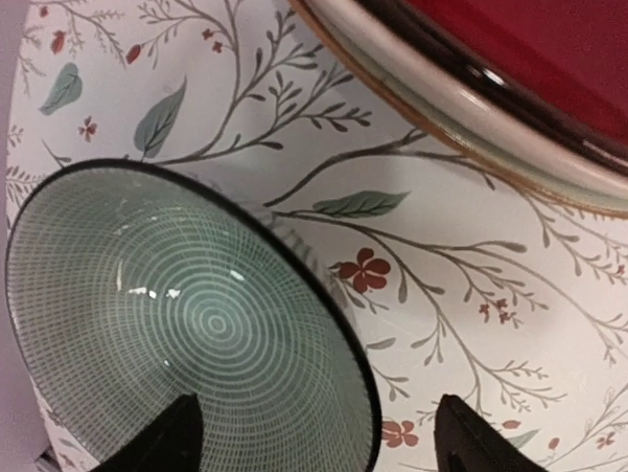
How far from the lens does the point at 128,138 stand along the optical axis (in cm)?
12.1

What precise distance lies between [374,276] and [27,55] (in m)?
0.193

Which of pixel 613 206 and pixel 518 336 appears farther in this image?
pixel 518 336

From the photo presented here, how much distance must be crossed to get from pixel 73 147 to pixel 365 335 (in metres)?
0.144

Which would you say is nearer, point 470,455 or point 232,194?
point 470,455

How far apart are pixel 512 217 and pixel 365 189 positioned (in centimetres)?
4.8

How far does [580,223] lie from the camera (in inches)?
3.76

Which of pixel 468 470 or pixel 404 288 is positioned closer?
pixel 468 470

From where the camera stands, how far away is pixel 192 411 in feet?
0.288

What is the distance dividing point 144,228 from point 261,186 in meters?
0.040

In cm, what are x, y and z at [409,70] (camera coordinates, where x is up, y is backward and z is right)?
(2.6, -5.1, 1.5)

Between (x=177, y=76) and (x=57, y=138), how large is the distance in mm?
72

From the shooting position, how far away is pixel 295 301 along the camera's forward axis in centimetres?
10.7

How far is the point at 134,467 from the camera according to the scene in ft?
0.183

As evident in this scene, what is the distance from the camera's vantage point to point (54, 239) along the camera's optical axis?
8.0cm

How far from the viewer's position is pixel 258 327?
0.114m

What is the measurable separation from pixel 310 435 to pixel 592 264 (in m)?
0.109

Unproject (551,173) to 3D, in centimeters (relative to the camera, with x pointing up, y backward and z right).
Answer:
(1.1, -5.3, 4.2)

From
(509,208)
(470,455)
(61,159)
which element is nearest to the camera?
(470,455)

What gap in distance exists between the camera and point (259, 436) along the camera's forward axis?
0.347ft

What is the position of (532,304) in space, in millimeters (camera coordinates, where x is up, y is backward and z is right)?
(-24, -106, 75)

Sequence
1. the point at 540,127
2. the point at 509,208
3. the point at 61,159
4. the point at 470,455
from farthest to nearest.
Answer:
the point at 61,159
the point at 509,208
the point at 470,455
the point at 540,127

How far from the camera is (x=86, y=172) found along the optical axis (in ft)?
0.204
